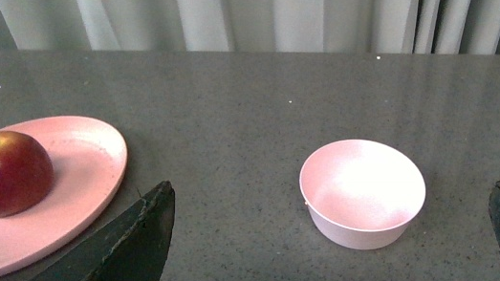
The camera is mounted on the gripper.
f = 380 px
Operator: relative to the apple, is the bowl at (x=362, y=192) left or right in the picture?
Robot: right
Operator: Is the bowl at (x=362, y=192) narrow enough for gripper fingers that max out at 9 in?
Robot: yep
